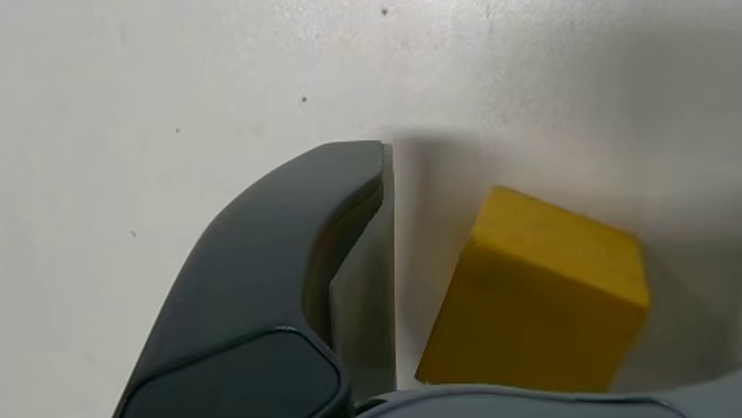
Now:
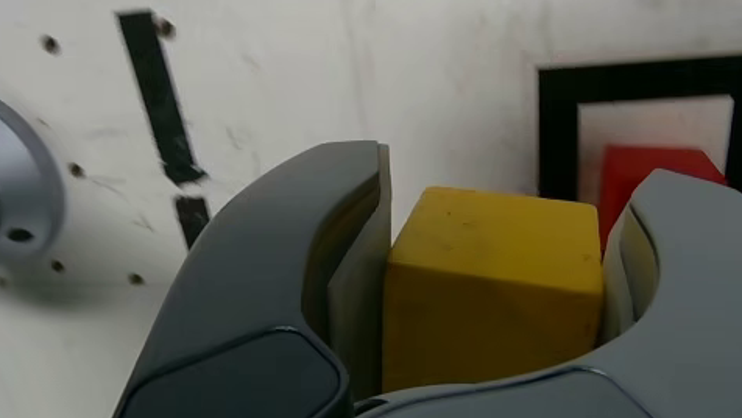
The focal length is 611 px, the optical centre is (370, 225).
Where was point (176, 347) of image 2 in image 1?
on the gripper
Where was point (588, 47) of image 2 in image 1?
out of view
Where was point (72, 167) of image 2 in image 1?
out of view
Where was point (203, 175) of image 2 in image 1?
out of view
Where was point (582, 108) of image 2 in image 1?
out of view
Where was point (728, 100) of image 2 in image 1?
out of view
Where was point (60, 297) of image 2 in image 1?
out of view
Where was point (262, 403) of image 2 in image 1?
on the gripper
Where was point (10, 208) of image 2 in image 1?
out of view
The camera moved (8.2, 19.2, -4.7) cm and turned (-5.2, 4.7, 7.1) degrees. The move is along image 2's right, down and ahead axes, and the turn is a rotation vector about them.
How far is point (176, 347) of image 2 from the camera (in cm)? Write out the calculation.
Match in image 1: it moves with the camera, so can't triangulate
Estimated depth: about 7.8 cm
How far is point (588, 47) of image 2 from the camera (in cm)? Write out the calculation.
Match in image 1: out of view, so can't triangulate
Estimated depth: about 25.2 cm
